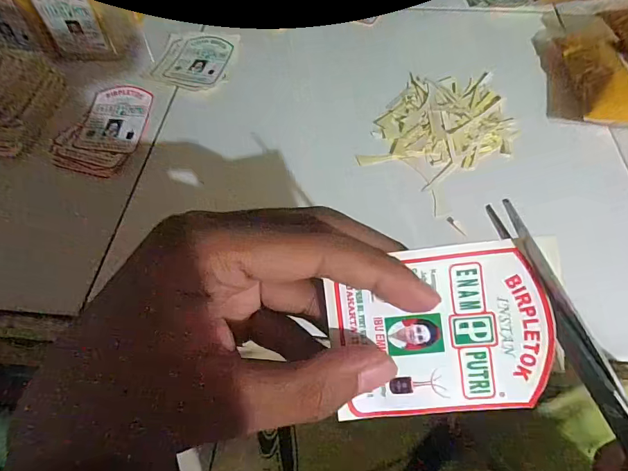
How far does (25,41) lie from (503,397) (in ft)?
1.571

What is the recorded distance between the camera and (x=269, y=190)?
12.45 inches

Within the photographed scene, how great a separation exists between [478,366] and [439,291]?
0.097 feet

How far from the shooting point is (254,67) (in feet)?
1.299

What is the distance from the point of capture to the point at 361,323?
146 mm

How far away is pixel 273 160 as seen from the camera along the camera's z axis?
1.095 feet

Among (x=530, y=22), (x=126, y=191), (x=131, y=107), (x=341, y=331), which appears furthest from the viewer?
(x=530, y=22)

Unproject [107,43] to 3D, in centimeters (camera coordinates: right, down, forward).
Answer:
(-19.9, -18.6, 38.4)

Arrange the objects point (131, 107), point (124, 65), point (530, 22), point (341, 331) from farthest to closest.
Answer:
point (530, 22) > point (124, 65) > point (131, 107) > point (341, 331)

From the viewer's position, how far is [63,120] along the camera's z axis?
0.340 m

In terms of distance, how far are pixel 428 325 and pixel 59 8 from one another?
1.374 ft

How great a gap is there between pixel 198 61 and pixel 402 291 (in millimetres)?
362

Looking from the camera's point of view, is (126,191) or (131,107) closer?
(126,191)

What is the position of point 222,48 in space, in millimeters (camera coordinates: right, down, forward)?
(-94, -193, 410)

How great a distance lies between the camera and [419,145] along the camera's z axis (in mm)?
338

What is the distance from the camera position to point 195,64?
0.398 m

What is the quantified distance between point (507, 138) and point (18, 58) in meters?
0.432

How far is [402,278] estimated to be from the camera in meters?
0.131

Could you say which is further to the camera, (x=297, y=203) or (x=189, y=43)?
(x=189, y=43)

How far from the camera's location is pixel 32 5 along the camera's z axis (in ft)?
1.163

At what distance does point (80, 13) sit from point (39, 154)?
0.465 feet

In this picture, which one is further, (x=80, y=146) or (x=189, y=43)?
(x=189, y=43)

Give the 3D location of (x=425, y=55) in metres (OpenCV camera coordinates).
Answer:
(0.117, -0.189, 0.417)
